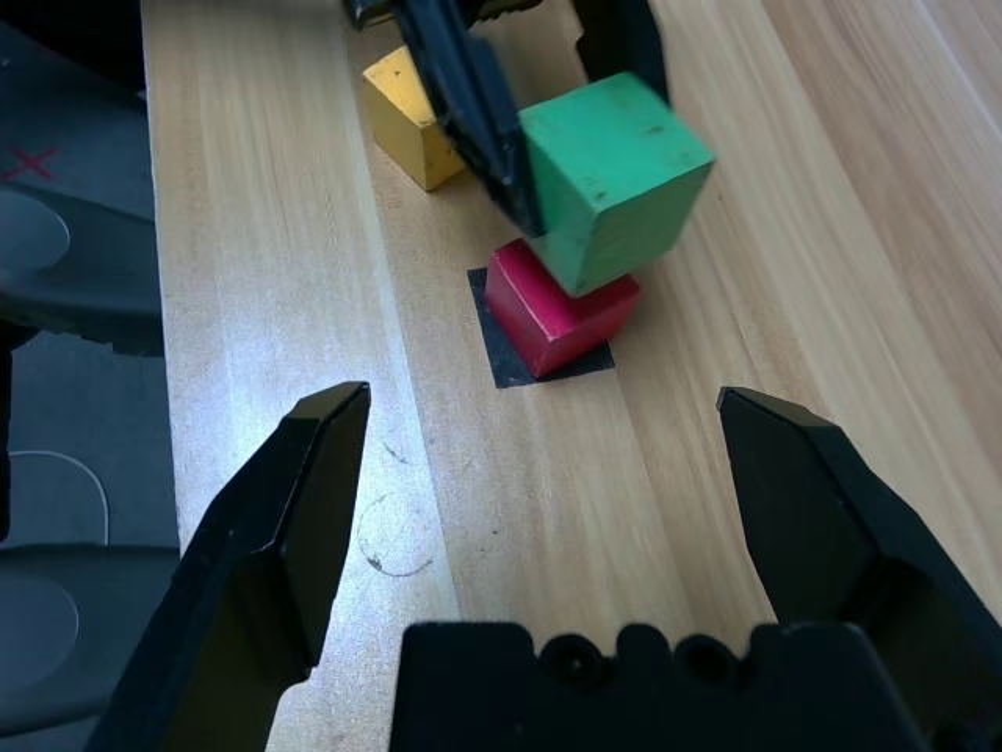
the red block at (551,328) / the green block at (620,171) distance	5.9 cm
the green block at (620,171) width estimate	4.6 cm
the red block at (551,328) range from camera	20.5 cm
more distant: the green block at (620,171) or the yellow block at (409,133)	The yellow block
